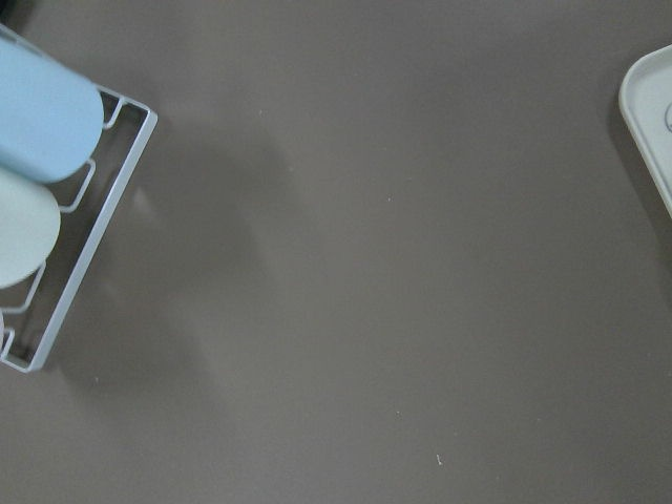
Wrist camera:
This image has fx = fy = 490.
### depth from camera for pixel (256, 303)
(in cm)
around 36.3cm

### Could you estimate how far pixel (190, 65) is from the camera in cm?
around 37.7cm

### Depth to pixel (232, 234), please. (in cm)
around 36.8cm

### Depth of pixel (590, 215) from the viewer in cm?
around 34.9cm

